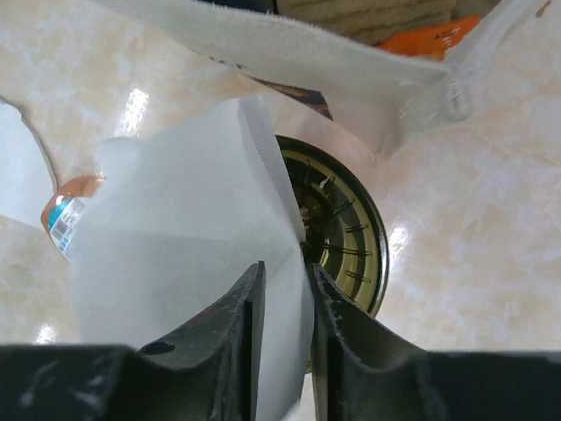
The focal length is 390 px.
depth from camera for the dripper at <348, 236>
Report lengths in inches. 6.8 in
The coffee filter at <176, 234> and the spot at pixel <175, 358>: which one is nearer to the camera? The spot at pixel <175, 358>
Estimate the camera's range to the spot at pixel <531, 307>. Report lengths in inches. 13.9 in
Tell me how far it is between the spot at pixel <175, 358> and the dripper at <348, 236>. Report lengths in inches. 4.6 in
Between the spot at pixel <72, 200> and the spot at pixel <262, 248>, what's closest to the camera? The spot at pixel <262, 248>
